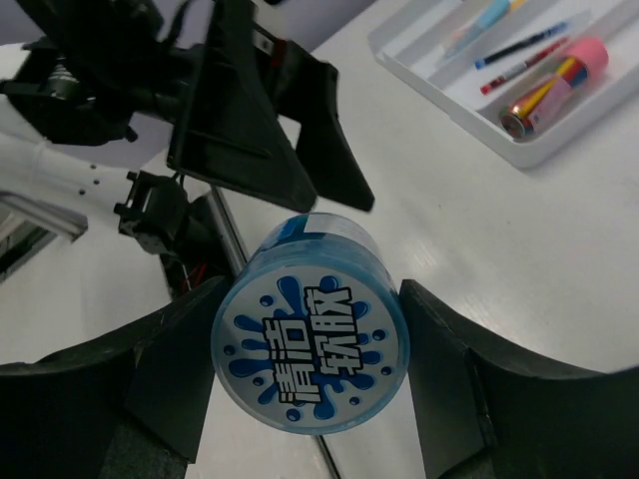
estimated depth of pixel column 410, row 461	34.9cm
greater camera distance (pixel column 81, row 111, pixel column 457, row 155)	pixel column 457, row 155
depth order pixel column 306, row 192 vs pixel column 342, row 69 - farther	pixel column 342, row 69
